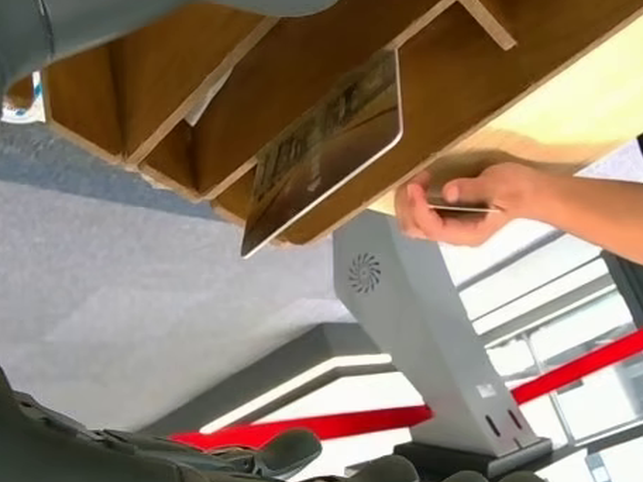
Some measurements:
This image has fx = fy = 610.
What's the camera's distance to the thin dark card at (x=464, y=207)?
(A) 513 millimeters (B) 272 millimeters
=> (A) 513 millimeters
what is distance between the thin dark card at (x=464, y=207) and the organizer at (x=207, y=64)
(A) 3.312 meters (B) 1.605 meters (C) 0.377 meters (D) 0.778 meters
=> (C) 0.377 meters
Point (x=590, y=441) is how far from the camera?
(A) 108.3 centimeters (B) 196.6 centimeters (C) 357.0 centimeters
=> (C) 357.0 centimeters
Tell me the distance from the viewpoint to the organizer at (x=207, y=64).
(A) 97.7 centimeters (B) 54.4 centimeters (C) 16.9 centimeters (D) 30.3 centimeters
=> (C) 16.9 centimeters
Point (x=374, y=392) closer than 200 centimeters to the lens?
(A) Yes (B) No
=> (B) No
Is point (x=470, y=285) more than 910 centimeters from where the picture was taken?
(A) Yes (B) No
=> (B) No
